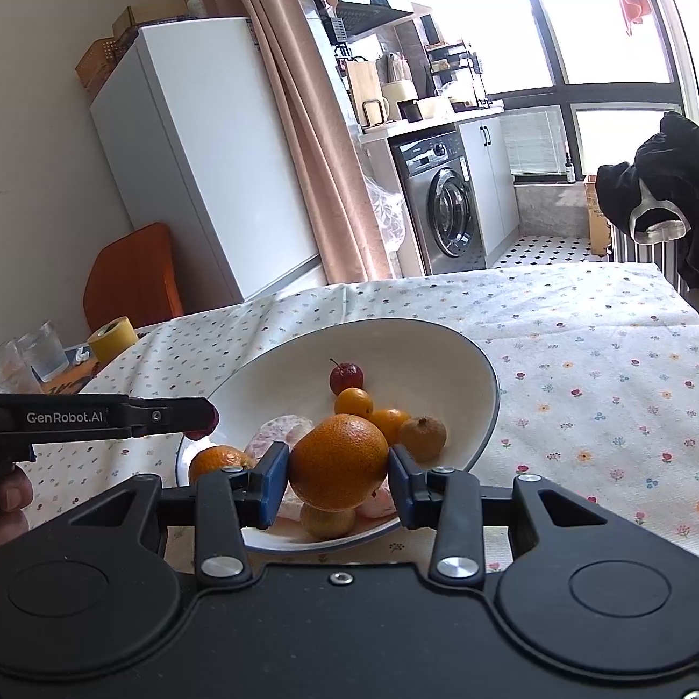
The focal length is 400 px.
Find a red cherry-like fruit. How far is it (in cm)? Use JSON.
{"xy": [345, 377], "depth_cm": 28.6}
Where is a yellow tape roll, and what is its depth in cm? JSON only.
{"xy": [115, 336], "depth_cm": 53.8}
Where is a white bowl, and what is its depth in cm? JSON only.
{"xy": [420, 367], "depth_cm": 27.4}
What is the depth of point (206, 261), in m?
1.047
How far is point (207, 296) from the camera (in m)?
1.123
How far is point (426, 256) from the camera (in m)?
1.635
